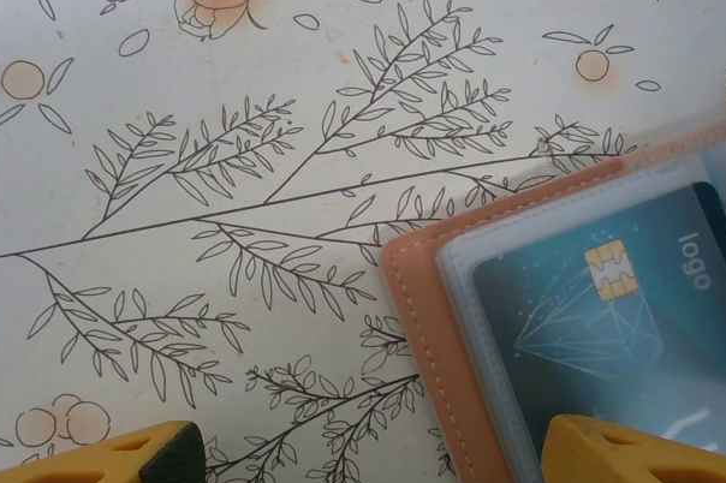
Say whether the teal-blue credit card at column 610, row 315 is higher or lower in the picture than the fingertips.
In the picture, the teal-blue credit card at column 610, row 315 appears higher than the fingertips.
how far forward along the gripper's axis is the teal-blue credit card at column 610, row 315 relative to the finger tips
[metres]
Still 0.014 metres.
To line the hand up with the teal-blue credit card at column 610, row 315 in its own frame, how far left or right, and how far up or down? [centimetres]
The gripper should go 4.9 centimetres to the right and 2.1 centimetres up.
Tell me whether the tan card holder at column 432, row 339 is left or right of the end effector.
The tan card holder at column 432, row 339? right.
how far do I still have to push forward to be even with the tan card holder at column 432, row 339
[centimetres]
About 1.6 centimetres along the axis.
